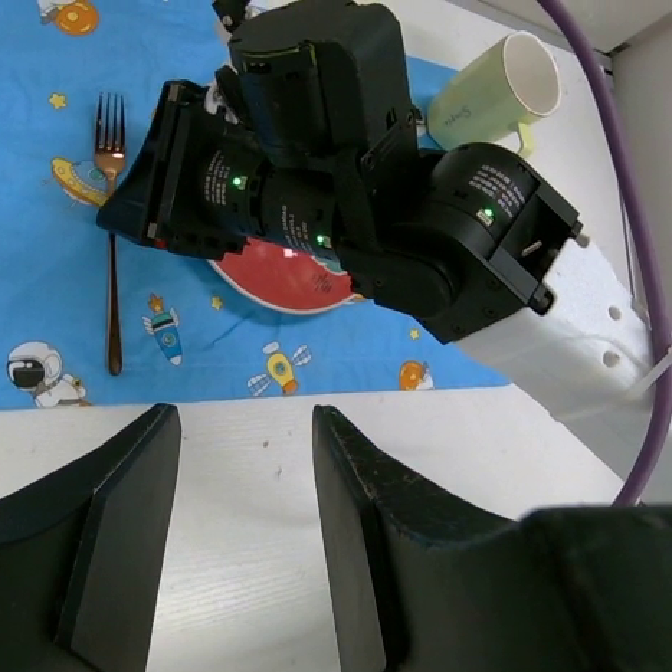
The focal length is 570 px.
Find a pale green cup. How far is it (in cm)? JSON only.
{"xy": [508, 89], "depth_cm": 50.4}
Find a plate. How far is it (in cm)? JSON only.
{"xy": [291, 281], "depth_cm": 48.1}
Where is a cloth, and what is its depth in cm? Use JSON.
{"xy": [19, 71], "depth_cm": 40.8}
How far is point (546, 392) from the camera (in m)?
0.274
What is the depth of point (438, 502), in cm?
8.1
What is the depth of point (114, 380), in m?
0.415
